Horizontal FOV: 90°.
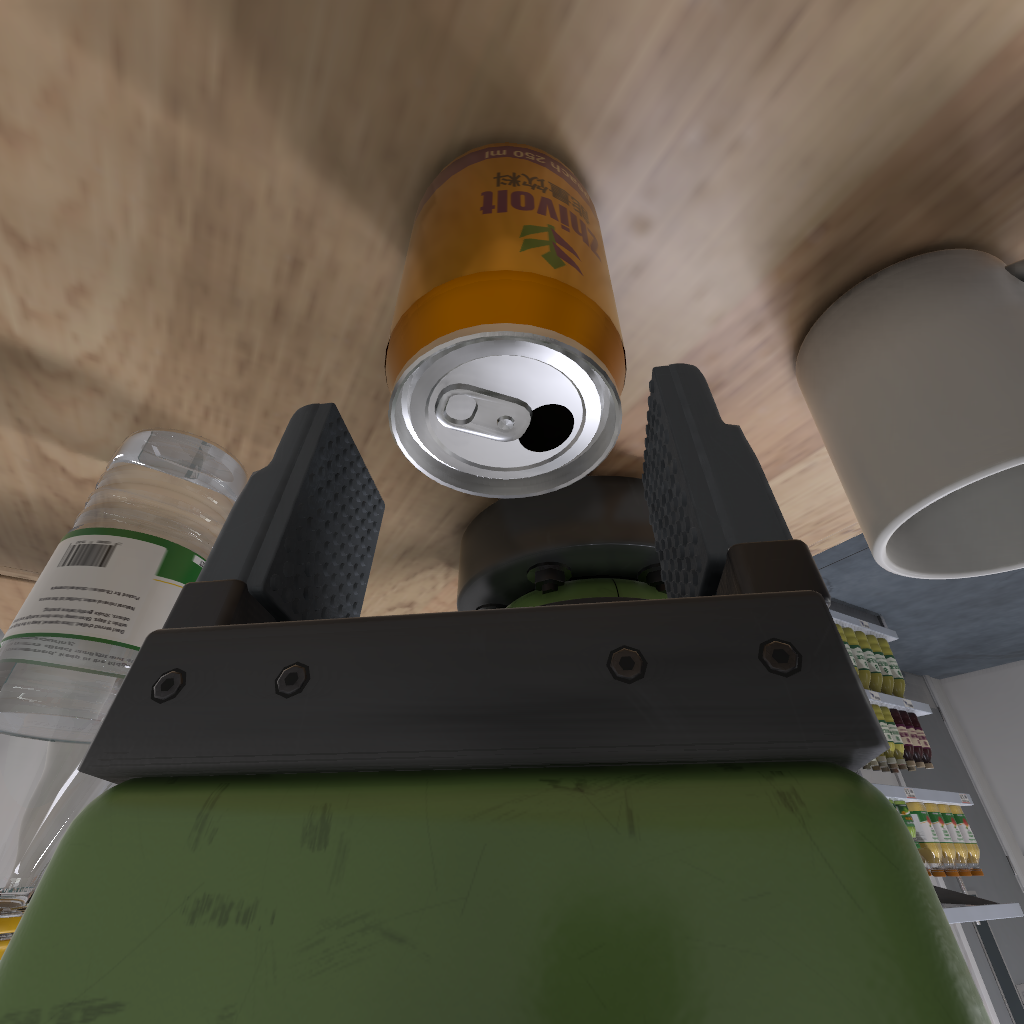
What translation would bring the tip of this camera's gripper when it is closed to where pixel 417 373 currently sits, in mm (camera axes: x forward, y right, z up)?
(-8, -20, 16)

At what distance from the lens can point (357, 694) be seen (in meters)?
0.064

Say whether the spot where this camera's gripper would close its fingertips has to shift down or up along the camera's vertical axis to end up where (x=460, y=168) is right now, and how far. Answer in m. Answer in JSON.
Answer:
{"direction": "up", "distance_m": 0.085}

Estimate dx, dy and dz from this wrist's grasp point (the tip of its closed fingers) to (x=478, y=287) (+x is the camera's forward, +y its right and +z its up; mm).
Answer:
(-17, -5, 33)

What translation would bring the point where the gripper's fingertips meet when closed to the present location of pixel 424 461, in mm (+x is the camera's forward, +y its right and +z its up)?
(14, -22, -3)

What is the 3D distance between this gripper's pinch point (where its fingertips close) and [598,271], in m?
0.053

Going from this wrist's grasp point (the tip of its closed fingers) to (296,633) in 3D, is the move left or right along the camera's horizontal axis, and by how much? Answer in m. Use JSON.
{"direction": "left", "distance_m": 0.027}

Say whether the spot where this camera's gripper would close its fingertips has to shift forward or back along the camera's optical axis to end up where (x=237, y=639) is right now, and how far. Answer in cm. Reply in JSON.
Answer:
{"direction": "back", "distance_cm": 5.8}

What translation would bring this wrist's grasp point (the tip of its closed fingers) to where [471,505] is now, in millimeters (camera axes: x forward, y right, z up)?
(186, -22, -13)

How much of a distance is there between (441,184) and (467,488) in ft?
0.300

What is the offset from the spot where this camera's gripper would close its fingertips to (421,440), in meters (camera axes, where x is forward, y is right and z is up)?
(0.009, -0.022, 0.002)

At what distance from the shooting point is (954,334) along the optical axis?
0.160 m

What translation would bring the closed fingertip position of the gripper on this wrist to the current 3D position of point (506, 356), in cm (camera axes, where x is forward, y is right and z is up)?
(-1.3, 0.2, 1.9)

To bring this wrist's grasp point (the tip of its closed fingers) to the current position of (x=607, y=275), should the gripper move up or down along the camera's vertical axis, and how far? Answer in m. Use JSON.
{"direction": "up", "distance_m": 0.049}

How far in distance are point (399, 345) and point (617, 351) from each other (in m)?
0.054

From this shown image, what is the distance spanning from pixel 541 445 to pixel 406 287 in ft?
0.207

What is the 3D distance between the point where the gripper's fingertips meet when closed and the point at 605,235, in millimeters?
102

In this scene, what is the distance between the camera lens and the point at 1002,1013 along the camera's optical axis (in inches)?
87.10

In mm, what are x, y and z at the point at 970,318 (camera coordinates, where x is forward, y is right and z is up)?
(160, 145, 61)

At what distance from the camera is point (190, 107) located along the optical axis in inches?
5.88
